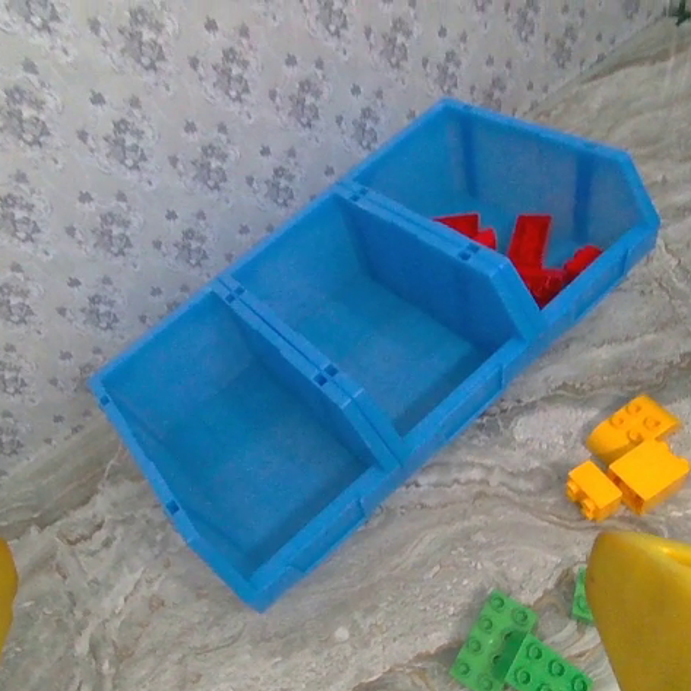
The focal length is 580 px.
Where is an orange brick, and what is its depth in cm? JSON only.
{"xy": [598, 497], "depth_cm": 39.4}
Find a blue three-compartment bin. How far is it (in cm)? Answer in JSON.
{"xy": [273, 409], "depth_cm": 56.4}
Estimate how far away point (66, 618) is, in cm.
51.2
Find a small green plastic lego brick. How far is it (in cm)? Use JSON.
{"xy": [501, 617], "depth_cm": 38.0}
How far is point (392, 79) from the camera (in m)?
0.608
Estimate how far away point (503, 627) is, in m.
0.376
